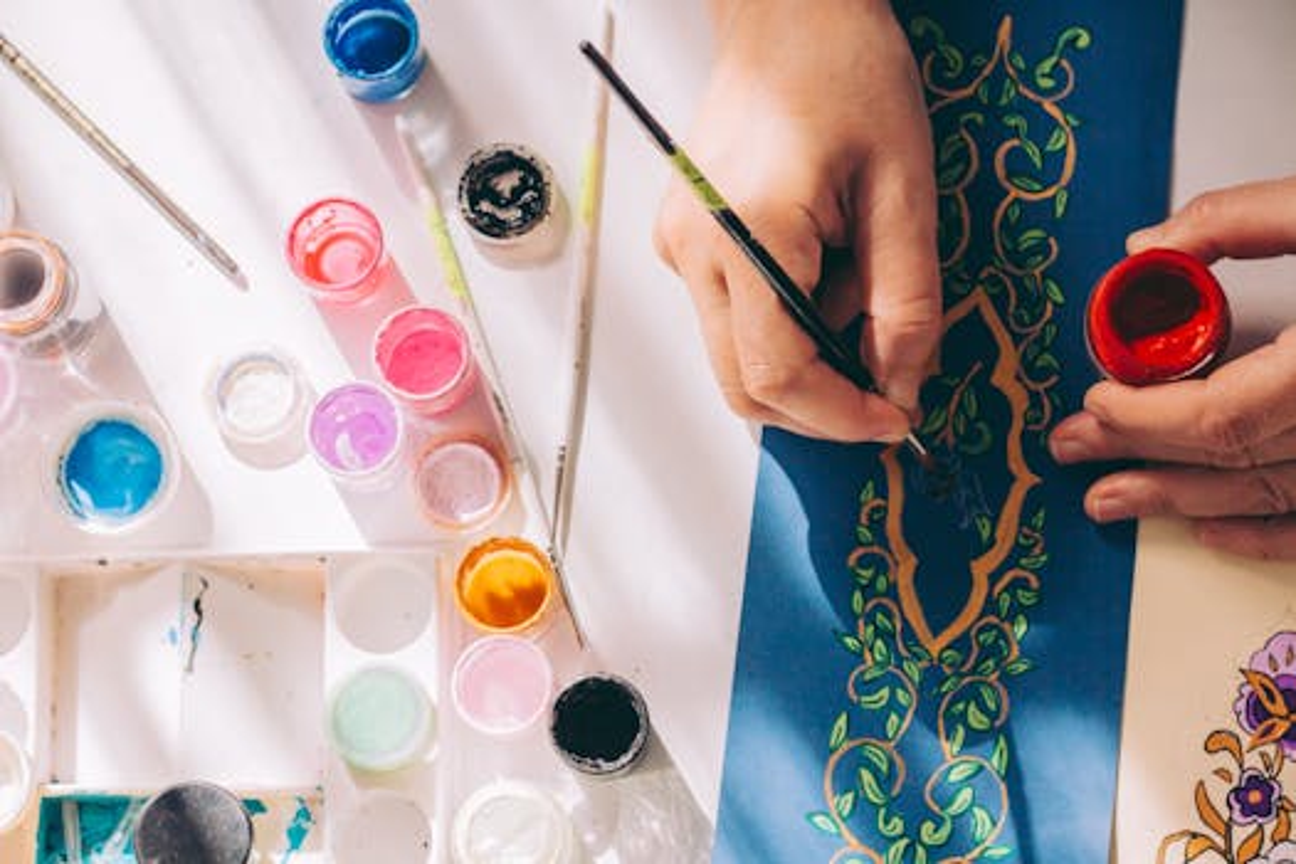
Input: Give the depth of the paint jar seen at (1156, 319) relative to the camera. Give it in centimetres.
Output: 67.7 cm
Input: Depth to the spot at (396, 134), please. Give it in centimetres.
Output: 74.4 cm
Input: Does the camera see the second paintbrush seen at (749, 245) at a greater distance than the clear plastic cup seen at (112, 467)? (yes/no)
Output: no
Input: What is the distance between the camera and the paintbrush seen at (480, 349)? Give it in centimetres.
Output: 72.2 cm
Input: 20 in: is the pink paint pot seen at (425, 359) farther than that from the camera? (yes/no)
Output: yes
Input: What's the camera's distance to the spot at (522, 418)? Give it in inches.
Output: 28.6 in
